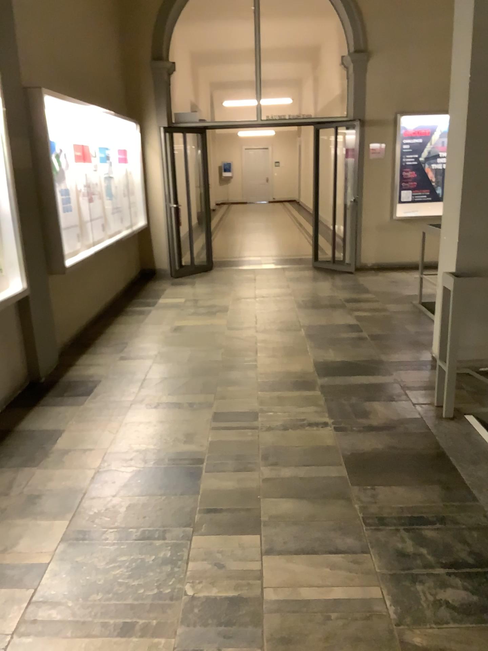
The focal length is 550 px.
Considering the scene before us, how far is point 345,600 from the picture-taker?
204 cm

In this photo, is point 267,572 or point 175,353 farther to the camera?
point 175,353

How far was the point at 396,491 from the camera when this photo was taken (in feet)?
8.86

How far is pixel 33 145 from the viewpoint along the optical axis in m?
4.05

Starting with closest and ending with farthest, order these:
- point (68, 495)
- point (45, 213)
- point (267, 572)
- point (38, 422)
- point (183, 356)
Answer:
point (267, 572), point (68, 495), point (38, 422), point (45, 213), point (183, 356)

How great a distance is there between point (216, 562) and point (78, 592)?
545 millimetres

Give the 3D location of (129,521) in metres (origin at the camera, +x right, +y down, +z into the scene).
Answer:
(-0.52, 0.94, 2.53)

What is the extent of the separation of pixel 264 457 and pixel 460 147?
2601 mm

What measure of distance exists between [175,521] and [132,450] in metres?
0.76

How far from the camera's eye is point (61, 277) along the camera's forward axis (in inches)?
182

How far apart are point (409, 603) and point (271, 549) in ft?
1.90

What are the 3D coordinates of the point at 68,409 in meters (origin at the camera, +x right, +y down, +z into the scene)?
(-1.20, 0.63, 3.75)

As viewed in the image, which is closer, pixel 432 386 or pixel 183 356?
pixel 432 386

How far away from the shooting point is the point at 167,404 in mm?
3783

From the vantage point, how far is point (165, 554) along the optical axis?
2.30m

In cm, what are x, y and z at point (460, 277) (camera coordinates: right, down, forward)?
(143, -27, 361)

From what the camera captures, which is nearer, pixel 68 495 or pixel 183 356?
pixel 68 495

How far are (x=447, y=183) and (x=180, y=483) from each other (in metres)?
2.93

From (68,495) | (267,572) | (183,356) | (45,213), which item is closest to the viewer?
(267,572)

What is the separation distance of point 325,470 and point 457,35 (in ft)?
9.93

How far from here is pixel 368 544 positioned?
233cm

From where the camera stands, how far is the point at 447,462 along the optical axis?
2930 mm

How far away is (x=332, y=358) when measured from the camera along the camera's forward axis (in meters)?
4.55
